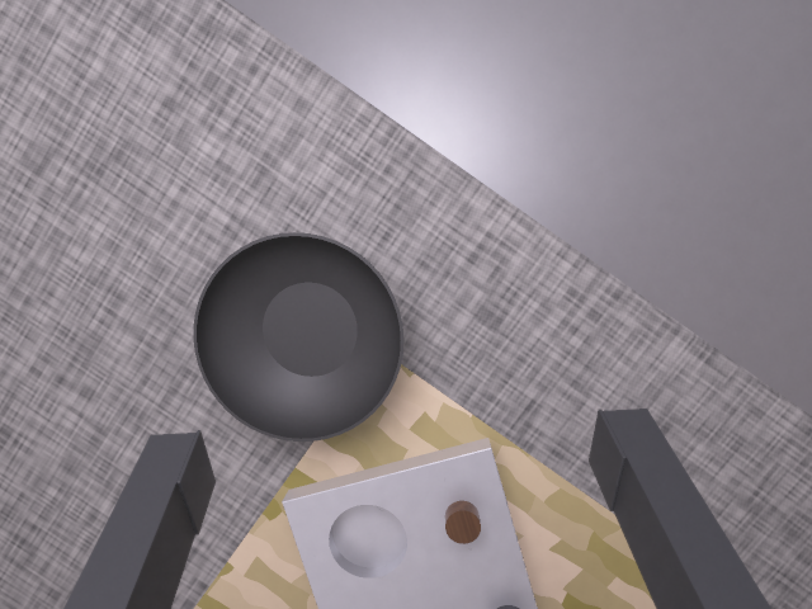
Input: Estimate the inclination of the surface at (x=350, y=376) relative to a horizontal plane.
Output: 31°
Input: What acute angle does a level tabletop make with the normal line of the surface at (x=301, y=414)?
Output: 46°
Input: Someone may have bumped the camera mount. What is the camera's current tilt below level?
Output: 82°
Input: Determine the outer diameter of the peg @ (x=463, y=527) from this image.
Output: 1.8cm
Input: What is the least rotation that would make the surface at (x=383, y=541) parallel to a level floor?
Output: 0°
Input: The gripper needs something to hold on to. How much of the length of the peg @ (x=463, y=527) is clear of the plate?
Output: 1.0cm
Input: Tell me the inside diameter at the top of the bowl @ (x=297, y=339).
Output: 9.8cm
